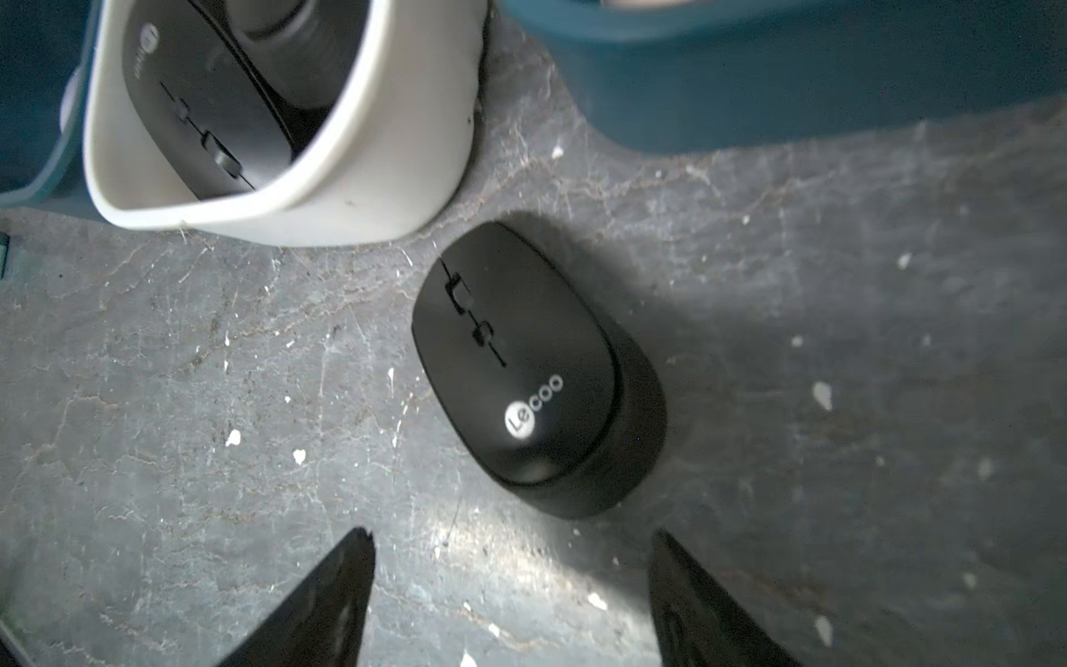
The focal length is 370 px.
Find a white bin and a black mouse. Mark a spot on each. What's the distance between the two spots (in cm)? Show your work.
White bin: at (375, 174), depth ~ 11.3 cm
Black mouse: at (542, 378), depth ~ 10.2 cm
Offset across the image ~ 7.5 cm
Depth offset = 11.3 - 10.2 = 1.1 cm
Distance = sqrt(offset across the image**2 + depth offset**2) = sqrt(7.5**2 + 1.1**2) = 7.6 cm
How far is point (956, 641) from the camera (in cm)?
8.8
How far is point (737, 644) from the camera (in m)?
0.061
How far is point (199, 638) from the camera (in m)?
0.197
